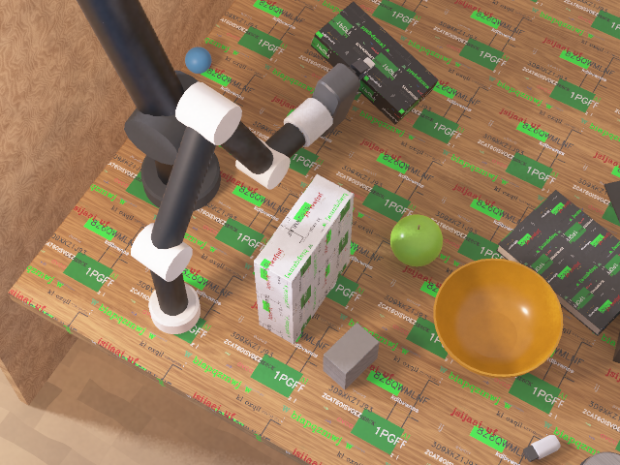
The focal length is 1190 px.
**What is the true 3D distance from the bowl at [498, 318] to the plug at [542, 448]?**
Estimated: 20 cm.

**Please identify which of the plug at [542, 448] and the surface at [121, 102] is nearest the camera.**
The plug at [542, 448] is closer to the camera.

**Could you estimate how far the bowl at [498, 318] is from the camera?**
Close to 173 cm.

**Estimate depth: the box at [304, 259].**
Close to 155 cm.

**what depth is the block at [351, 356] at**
The block at [351, 356] sits about 164 cm away.

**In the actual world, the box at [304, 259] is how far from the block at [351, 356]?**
About 17 cm.

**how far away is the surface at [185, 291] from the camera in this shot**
167 cm or so.

